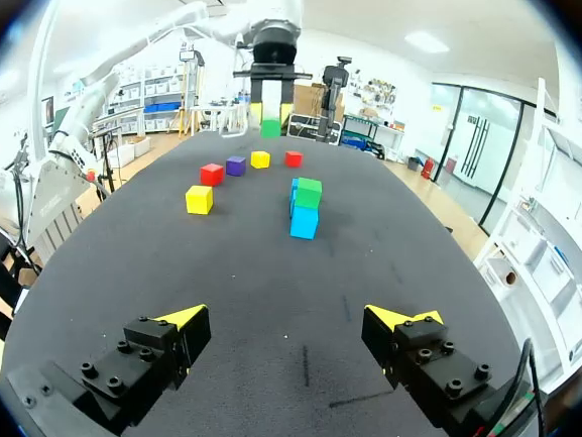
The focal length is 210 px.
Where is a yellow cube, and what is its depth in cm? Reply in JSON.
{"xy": [201, 195], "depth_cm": 26.0}
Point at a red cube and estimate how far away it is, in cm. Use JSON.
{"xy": [212, 173], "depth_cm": 33.0}
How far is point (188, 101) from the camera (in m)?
3.299
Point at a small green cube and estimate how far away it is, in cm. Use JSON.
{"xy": [309, 191], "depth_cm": 25.6}
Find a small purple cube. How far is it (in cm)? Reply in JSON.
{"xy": [237, 165], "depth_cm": 38.0}
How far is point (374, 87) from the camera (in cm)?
353.2
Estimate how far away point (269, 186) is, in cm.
37.8
